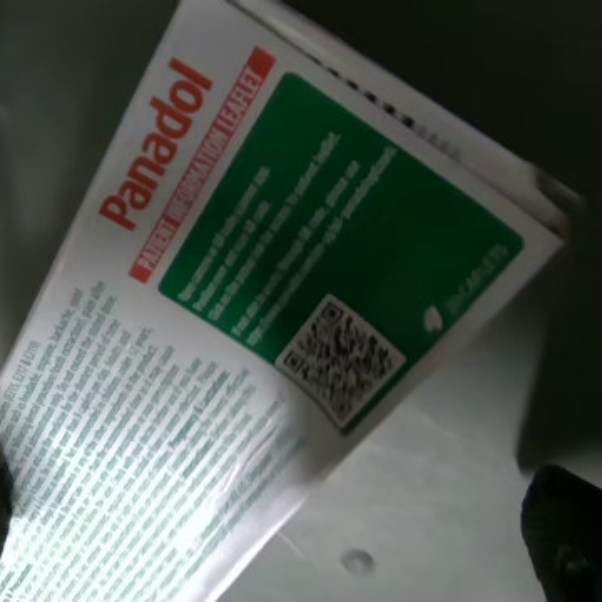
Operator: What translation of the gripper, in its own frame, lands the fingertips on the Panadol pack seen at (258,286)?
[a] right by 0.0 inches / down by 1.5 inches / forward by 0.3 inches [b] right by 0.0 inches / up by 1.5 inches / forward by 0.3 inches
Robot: b
